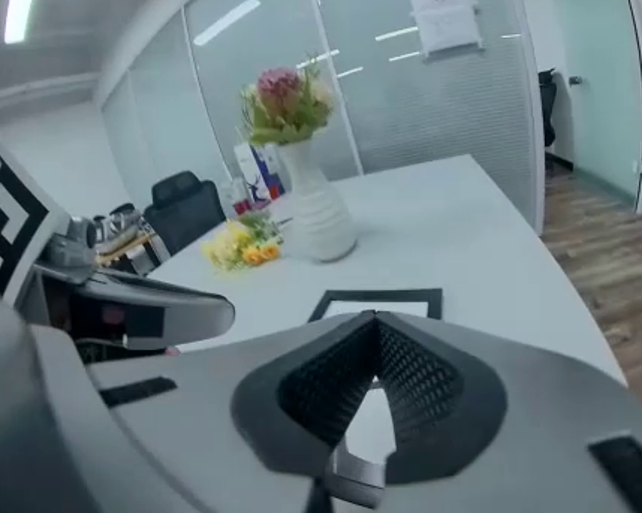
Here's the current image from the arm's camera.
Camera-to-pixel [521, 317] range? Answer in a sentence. Pixel [521, 317] has a depth from the camera of 16.5 cm.
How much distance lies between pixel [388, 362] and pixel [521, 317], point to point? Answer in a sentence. The actual distance between pixel [388, 362] and pixel [521, 317] is close to 17.1 cm.
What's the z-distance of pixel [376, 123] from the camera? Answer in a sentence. From the lens, pixel [376, 123] is about 114.2 cm away.
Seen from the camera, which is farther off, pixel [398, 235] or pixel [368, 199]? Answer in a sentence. Measured from the camera, the farther of pixel [398, 235] and pixel [368, 199] is pixel [368, 199].
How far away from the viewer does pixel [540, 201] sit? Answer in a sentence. The estimated depth of pixel [540, 201] from the camera is 98.3 cm.
